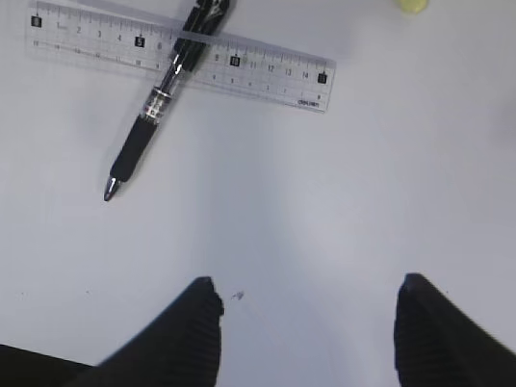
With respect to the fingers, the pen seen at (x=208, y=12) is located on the left.
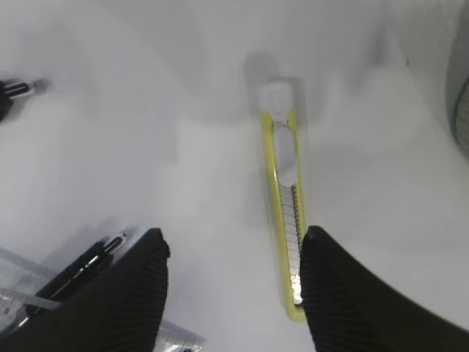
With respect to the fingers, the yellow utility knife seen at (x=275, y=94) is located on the right.
